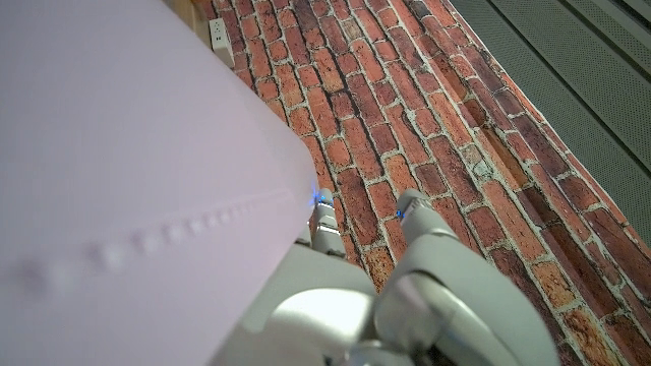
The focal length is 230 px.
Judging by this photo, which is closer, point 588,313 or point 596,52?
point 588,313

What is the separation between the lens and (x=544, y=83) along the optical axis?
3.947ft

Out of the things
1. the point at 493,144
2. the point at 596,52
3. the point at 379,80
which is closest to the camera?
the point at 493,144

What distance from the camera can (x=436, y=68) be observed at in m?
0.74

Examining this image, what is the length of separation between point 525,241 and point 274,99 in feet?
2.53

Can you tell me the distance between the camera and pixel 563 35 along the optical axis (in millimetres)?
1111

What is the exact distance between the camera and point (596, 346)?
47.1cm

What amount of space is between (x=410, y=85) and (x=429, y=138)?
0.611ft

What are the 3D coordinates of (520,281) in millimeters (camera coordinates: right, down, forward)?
(432, 188, 515)

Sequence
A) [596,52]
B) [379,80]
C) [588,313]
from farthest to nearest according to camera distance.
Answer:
[596,52] → [379,80] → [588,313]

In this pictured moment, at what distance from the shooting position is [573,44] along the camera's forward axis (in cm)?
107.8

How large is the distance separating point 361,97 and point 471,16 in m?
1.47

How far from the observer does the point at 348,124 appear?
0.67 metres

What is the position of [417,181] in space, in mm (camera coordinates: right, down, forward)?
(233, -24, 601)

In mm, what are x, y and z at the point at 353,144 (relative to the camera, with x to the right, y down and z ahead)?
(68, -121, 645)

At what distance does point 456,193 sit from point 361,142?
0.909 feet

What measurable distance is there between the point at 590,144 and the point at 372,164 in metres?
1.19

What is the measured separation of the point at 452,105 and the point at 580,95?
0.93 m

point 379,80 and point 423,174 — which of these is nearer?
point 423,174

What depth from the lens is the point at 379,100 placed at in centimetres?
70.0

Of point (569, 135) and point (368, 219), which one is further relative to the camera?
point (569, 135)

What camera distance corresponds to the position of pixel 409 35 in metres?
0.80

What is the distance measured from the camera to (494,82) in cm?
71.7
